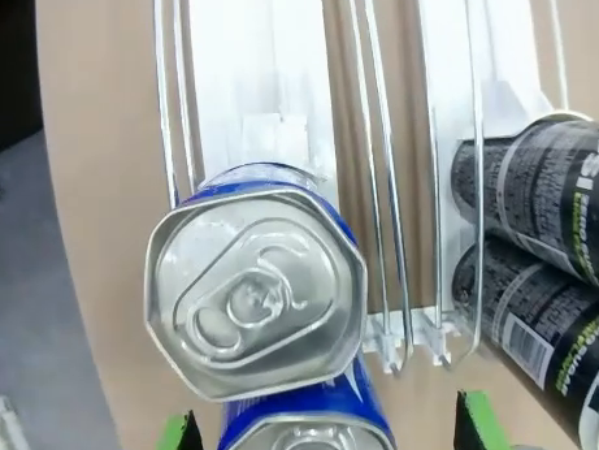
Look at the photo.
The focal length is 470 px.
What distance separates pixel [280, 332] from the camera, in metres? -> 0.103m
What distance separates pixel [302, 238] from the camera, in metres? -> 0.101m
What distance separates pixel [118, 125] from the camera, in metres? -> 0.232m
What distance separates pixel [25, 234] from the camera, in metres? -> 1.146m
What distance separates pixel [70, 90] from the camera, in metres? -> 0.227m
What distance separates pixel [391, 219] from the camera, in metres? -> 0.244m
